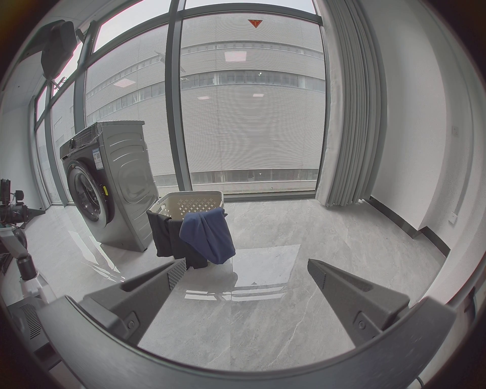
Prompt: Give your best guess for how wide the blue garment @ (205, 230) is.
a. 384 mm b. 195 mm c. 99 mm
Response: b.

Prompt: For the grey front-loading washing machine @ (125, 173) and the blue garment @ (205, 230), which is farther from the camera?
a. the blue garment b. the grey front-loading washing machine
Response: b.

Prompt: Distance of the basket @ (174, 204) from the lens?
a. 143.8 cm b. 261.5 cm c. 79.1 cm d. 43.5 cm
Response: c.

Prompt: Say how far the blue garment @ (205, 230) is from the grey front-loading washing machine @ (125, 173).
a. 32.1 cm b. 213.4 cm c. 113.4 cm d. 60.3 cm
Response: d.

